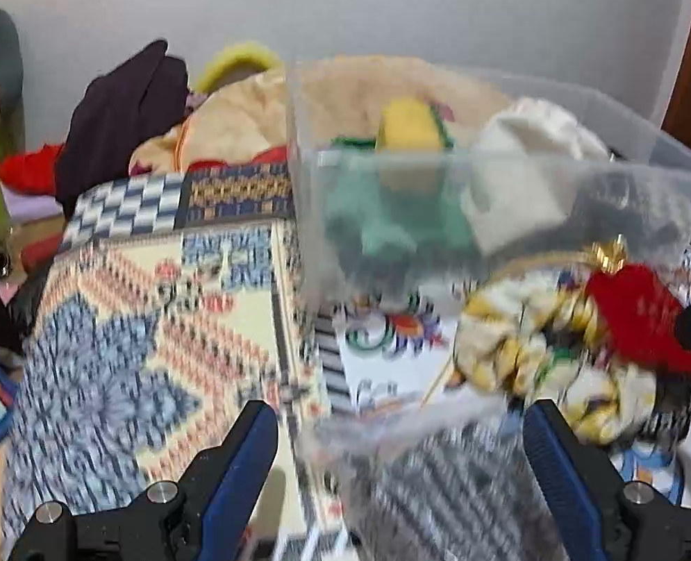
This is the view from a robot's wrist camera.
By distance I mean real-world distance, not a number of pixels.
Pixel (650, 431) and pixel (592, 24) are 2100 millimeters apart.
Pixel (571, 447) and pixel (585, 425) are 59 millimeters apart.
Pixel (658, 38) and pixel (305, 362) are 2514 millimeters apart.
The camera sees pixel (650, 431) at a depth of 135 millimeters.
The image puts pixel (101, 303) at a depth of 196 millimeters.
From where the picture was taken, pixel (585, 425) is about 128 millimeters away.
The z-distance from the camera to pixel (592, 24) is 1480 millimeters.
